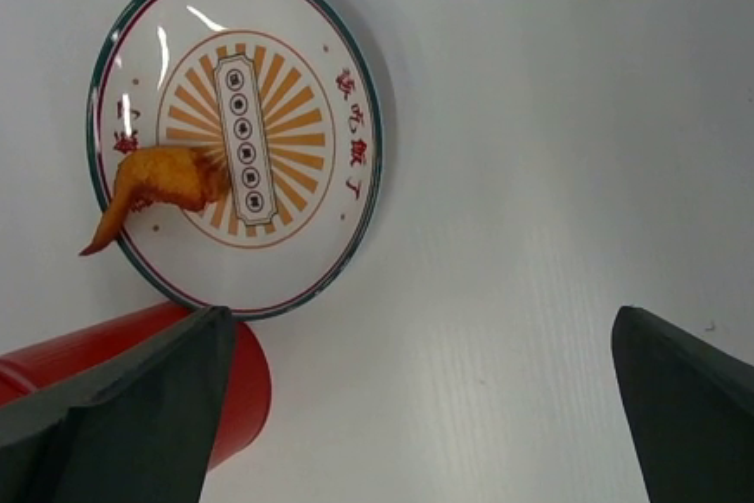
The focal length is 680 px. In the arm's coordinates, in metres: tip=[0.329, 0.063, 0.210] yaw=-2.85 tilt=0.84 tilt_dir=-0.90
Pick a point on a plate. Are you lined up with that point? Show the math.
Plate: pixel (227, 59)
Going straight down, the gripper lands at: (579, 231)
Error right in the picture ≈ -0.198 m
Error up in the picture ≈ 0.094 m
Picture right, in the arm's axes = (cos(yaw), sin(yaw)) = (cos(-2.85), sin(-2.85)) = (-0.958, -0.287)
Picture up, in the arm's axes = (-sin(yaw), cos(yaw)) = (0.287, -0.958)
Move = error right × picture right + error up × picture up = -0.198 × (-0.958, -0.287) + 0.094 × (0.287, -0.958) = (0.217, -0.033) m
Target = tip + move = (0.329, 0.063) + (0.217, -0.033) = (0.546, 0.030) m
Length of the move = √(0.217² + (-0.033)²) = 0.219 m
Lined up (within 0.02 m)? 0.219 ≥ 0.02, so no
